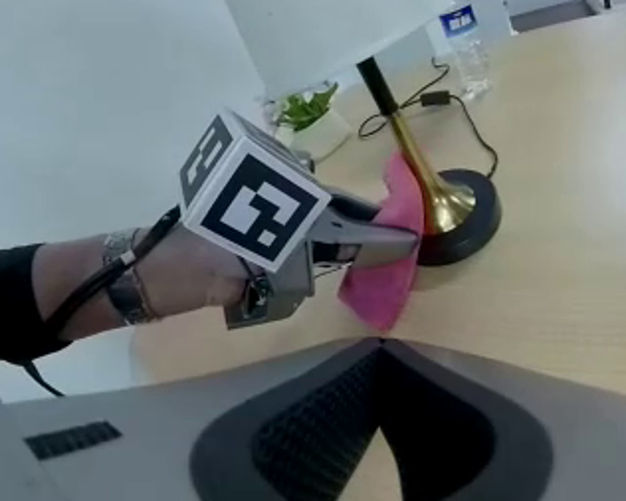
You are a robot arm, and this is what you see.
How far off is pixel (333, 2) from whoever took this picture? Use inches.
5.2
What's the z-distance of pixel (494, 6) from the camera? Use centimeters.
110.8
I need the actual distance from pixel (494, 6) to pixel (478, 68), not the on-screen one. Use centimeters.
142.3
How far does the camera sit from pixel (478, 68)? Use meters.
0.420
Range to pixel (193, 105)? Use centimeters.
68.1
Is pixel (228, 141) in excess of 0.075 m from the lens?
yes
